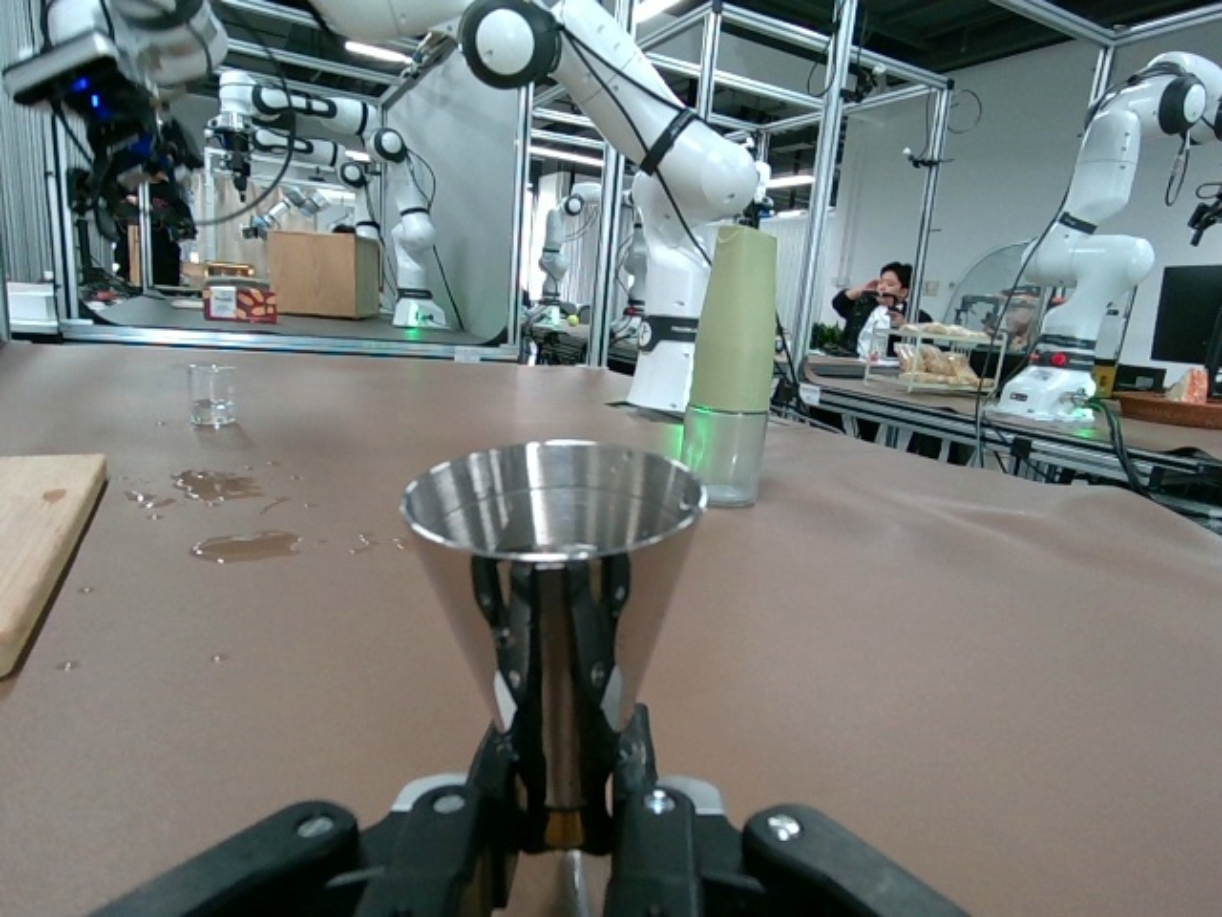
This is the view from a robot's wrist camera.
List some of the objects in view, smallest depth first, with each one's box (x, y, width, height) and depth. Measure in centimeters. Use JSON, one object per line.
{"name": "wooden cutting board", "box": [0, 455, 105, 223], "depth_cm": 44.4}
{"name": "brown cardboard box", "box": [267, 231, 115, 88], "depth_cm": 292.5}

